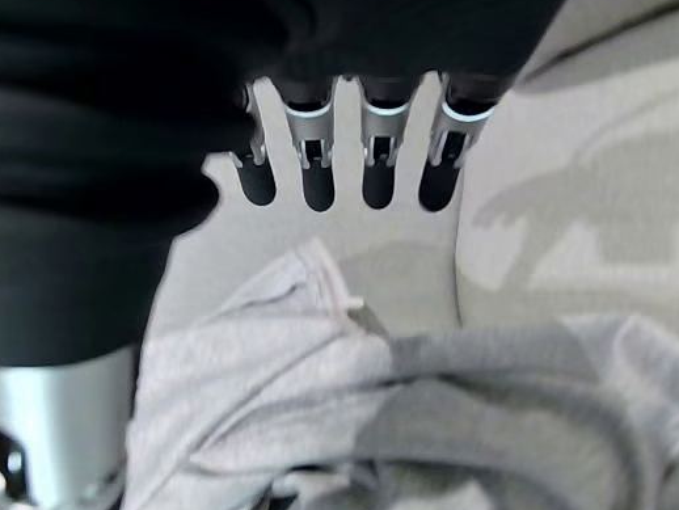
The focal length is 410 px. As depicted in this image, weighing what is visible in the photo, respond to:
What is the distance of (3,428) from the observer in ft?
0.195

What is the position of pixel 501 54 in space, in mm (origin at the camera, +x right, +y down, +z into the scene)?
(32, -39, 84)

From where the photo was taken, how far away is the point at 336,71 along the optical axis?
3.21 inches

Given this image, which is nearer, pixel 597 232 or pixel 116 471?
pixel 116 471

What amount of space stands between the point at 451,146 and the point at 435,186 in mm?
20

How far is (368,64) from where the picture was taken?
81mm

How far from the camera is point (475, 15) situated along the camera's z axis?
0.073 meters

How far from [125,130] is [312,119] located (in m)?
0.112

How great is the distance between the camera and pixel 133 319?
0.065m

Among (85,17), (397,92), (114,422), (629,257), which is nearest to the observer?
(85,17)

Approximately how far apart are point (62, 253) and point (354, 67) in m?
0.060

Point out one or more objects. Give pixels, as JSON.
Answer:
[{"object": "clothes", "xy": [426, 451]}]

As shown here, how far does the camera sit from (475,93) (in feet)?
0.416

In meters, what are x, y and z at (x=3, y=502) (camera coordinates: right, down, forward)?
(-0.053, 0.039, 0.062)

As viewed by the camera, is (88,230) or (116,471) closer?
(88,230)

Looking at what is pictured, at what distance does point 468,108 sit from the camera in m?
0.138

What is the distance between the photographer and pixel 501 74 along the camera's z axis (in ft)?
0.301
